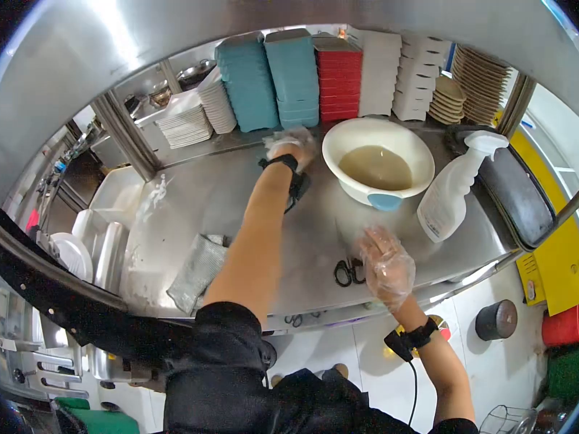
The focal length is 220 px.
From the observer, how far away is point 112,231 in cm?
64.9

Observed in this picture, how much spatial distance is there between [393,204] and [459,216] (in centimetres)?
14.1

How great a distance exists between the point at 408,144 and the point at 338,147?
0.616 ft

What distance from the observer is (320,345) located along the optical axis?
120.4cm

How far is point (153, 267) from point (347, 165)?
0.53 metres

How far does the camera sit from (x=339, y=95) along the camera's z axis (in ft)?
1.92

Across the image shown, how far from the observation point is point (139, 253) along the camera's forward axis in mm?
474

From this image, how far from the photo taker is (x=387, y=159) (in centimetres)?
49.6

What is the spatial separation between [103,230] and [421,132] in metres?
1.36

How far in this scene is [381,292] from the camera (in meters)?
0.34

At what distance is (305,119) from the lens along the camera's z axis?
64.2 cm

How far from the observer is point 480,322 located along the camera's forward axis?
1.02 meters

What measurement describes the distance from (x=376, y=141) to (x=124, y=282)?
739 mm

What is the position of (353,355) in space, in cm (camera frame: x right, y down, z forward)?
(38.7, 84.8, 112.9)

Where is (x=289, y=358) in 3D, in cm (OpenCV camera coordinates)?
(-0.6, 86.8, 116.6)

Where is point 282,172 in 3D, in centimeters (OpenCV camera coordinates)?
(-1.1, -7.3, 36.1)

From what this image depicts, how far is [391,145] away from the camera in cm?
49.8
